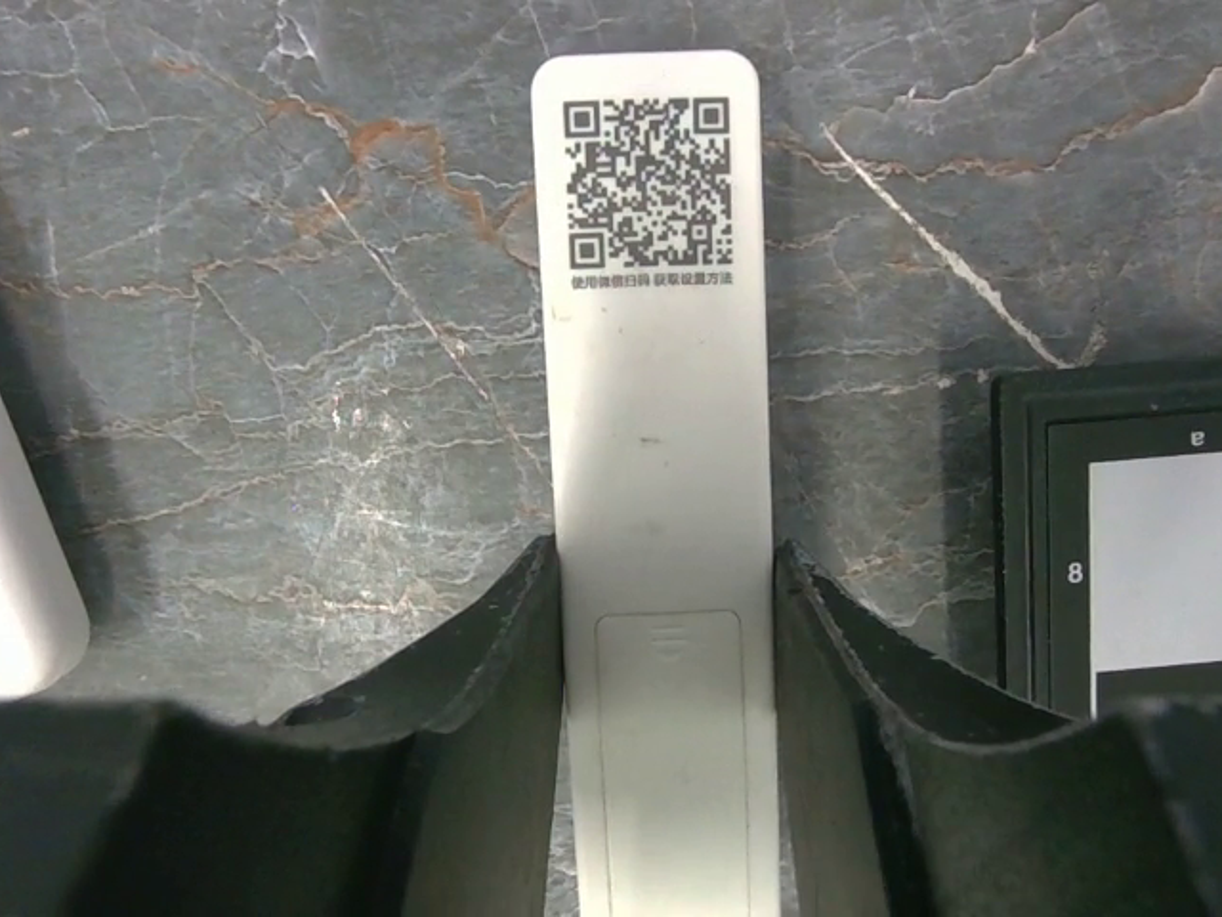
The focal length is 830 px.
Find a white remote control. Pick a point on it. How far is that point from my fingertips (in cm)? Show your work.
Where the fingertips would meet: at (672, 554), depth ≈ 15.0 cm
White remote control: at (648, 186), depth ≈ 12.6 cm
Forward = object depth - fingertip depth = 12.6 - 15.0 = -2.4 cm
Right of the fingertips ≈ -0.4 cm
Down from the fingertips ≈ -5.9 cm
Straight-line distance = √(forward² + right² + down²) = √((-2.4)² + (-0.4)² + (-5.9)²) = 6.4 cm
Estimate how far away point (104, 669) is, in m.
0.155
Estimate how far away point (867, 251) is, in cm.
14.9
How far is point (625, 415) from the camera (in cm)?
13.0
